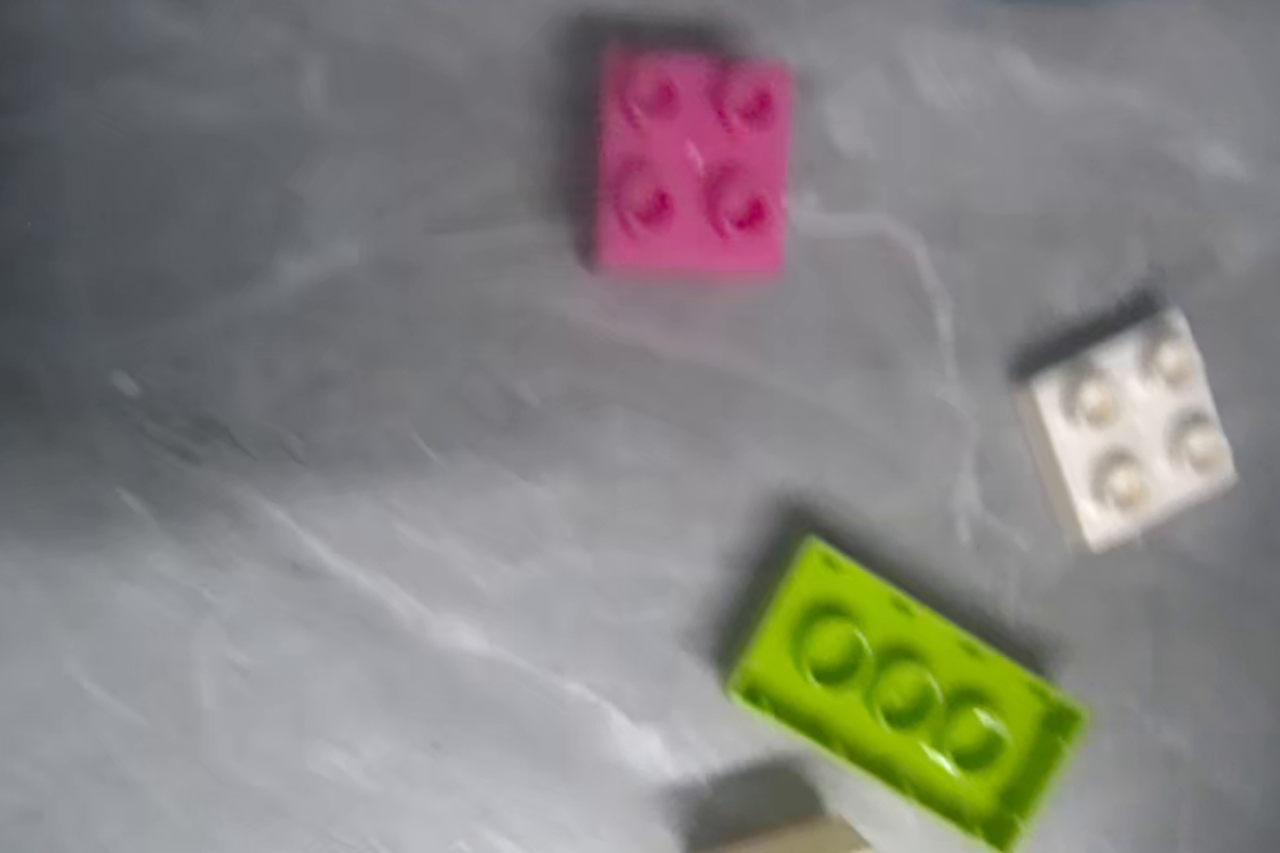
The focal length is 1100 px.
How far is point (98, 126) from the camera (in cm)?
19.2
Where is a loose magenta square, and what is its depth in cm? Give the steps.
Location: (693, 167)
Opposite edges: (592, 155), (789, 164)
Size in pixels = √((789 − 592)² + (164 − 155)²) = 197 px
True size ≈ 3.3 cm
Depth = focal length × true size / size in pixels = 1100 × 3.3 / 197 = 18.4 cm
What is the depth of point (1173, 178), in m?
0.209
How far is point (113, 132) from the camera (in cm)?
19.2
